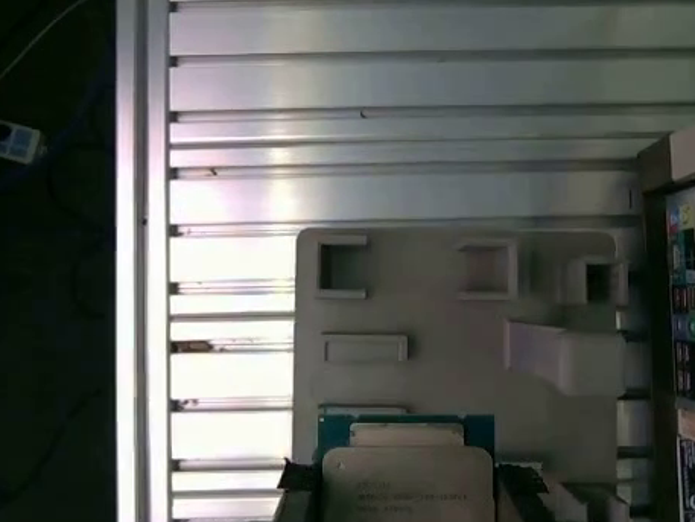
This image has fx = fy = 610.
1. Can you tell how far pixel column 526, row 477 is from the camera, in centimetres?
about 14.6 centimetres
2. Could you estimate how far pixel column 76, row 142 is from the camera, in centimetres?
about 123.4 centimetres
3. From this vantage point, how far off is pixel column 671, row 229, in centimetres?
about 38.5 centimetres
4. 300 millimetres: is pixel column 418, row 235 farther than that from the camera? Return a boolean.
true
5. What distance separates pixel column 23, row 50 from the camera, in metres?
about 1.254 metres
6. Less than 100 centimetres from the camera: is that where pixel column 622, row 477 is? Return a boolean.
true
